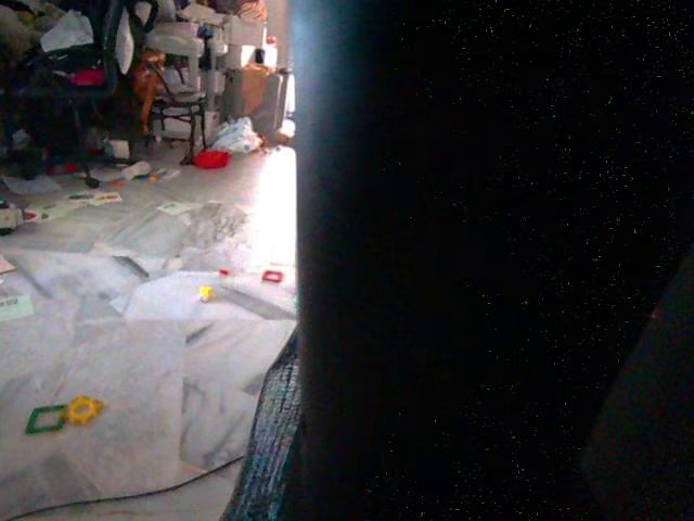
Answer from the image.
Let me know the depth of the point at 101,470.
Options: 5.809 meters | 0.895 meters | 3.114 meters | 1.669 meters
0.895 meters
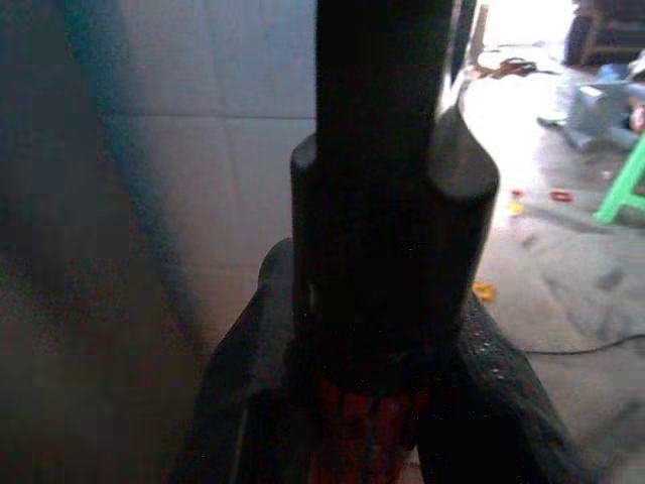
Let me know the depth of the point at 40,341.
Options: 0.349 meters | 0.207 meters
0.349 meters
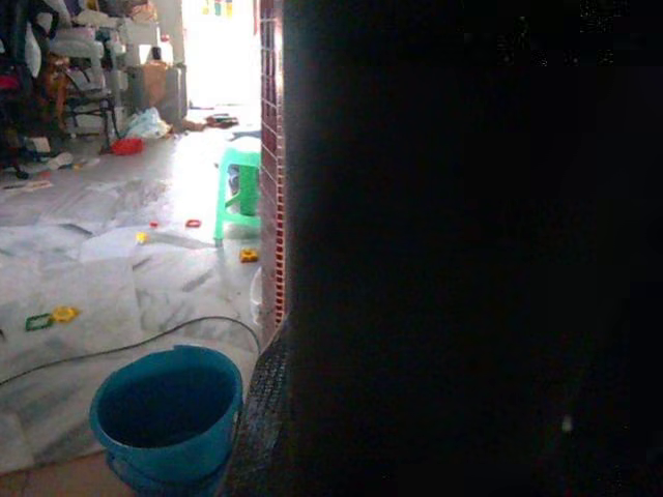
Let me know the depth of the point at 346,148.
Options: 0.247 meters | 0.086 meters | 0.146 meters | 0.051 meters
0.051 meters
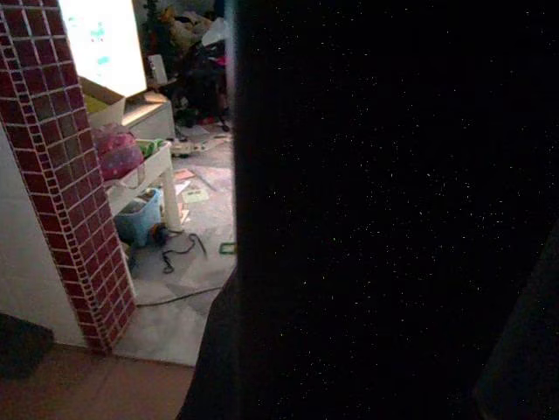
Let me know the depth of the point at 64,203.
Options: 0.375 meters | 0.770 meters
0.770 meters
